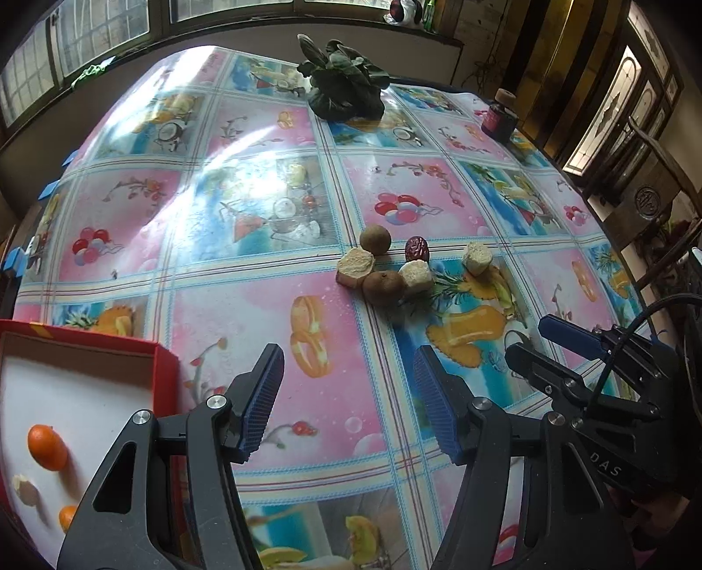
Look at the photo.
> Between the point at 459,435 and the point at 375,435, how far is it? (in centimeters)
Estimated: 8.9 centimeters.
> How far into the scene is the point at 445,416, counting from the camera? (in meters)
I'd say 0.072 meters.
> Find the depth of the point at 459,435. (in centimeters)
That's 6.3 centimeters.
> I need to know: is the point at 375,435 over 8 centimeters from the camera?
yes
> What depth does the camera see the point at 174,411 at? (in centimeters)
The depth is 12.5 centimeters.
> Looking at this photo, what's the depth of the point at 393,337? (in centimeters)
It's 17.1 centimeters away.
